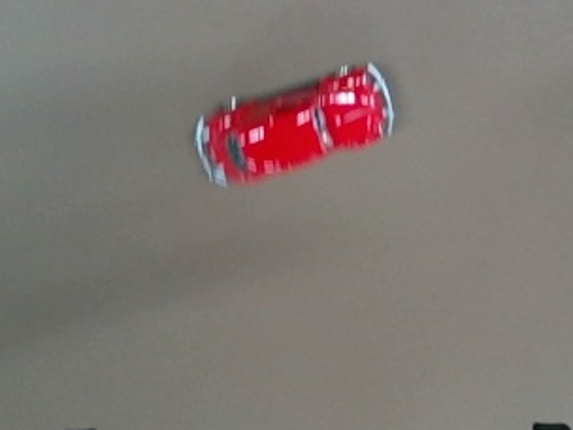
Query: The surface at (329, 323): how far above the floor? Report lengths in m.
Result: Approximately 0.000 m.
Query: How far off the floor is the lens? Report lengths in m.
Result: Approximately 0.438 m.
